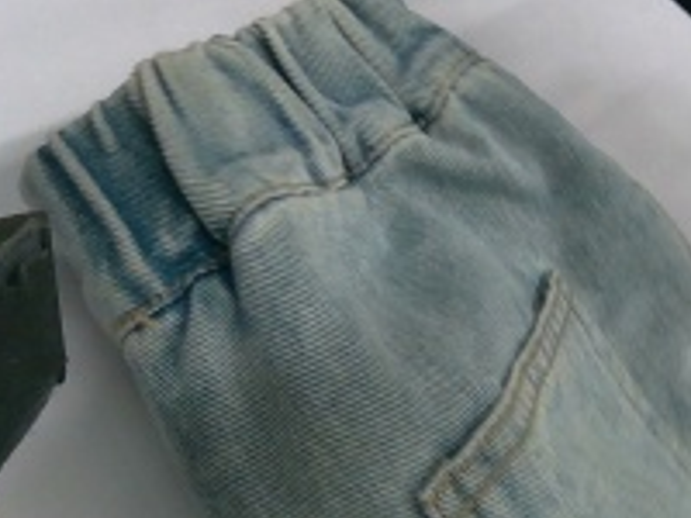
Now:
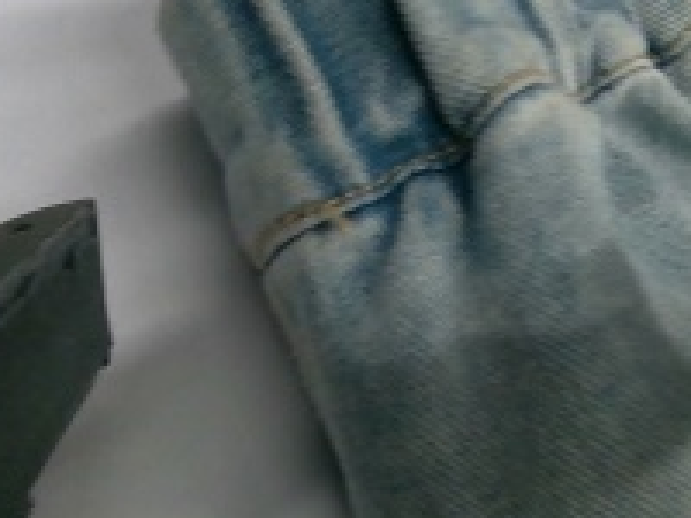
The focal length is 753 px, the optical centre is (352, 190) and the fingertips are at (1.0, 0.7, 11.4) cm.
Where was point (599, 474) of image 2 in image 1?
[336, 459]
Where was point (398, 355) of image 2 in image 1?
[197, 404]
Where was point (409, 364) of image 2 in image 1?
[205, 409]
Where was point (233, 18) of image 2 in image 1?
[61, 192]
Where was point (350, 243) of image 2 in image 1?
[158, 334]
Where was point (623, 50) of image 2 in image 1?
[383, 128]
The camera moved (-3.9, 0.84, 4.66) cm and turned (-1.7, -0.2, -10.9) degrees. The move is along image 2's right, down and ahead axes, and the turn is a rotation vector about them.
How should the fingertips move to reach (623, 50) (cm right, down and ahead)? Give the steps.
Same point in image 1: (383, 128)
Lens distortion: small
Corrected for the turn = (383, 128) rotated by (1.7, 0.2, 10.9) degrees = (399, 113)
Parallax in x = 399 - 623 = -224 px
Pixels from centre = 399 - 352 = 47 px
Depth = (focal length * move right - pixels from centre * move ahead) / parallax = (753 * (-3.9) - 47 * 4.66) / (-224) = (-2936.7 - 219.02) / (-224) = -3155.72 / (-224) = 14.1 cm
Right of the camera = (x - centre x) * depth / focal length = (623 - 352) * 14.1 / 753 = 5.1 cm
Down from the camera = (y - centre y) * depth / focal length = (50 - 190) * 14.1 / 753 = -2.6 cm
From the fingertips = (right, down, depth) - fingertips = (5.1, -2.6, 14.1) - (1.0, 0.7, 11.4) = (4.1, -3.3, 2.7) cm
Would the fingertips close on that exact spot? no
